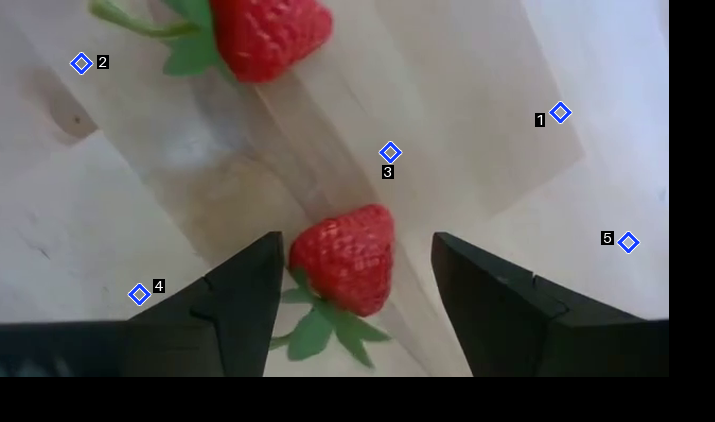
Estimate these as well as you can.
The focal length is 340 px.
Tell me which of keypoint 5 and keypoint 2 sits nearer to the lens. Keypoint 2
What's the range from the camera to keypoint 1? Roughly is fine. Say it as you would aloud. Five inches
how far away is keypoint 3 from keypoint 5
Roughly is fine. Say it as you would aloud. Four inches
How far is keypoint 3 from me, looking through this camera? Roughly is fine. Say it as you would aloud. Five inches
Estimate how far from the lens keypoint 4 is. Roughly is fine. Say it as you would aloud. Four inches
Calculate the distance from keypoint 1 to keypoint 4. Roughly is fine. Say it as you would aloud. Six inches
